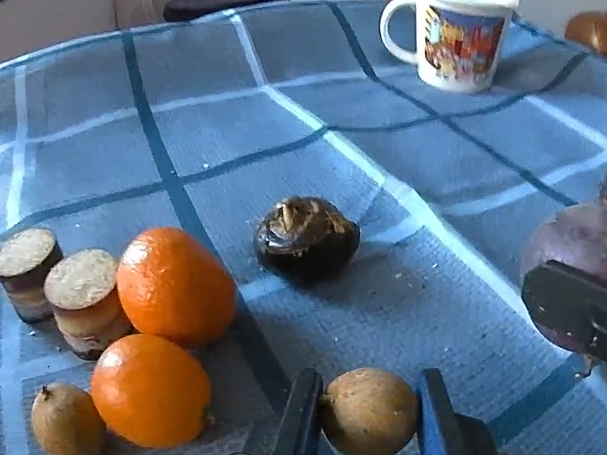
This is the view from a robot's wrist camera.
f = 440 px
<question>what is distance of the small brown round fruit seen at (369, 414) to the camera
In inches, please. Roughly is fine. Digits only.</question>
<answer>4</answer>
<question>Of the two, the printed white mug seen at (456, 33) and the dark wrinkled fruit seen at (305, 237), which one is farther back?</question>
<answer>printed white mug</answer>
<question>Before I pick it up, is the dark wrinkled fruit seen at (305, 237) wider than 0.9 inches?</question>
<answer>Yes.</answer>
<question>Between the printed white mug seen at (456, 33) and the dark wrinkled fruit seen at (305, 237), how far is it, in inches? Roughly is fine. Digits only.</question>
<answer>11</answer>
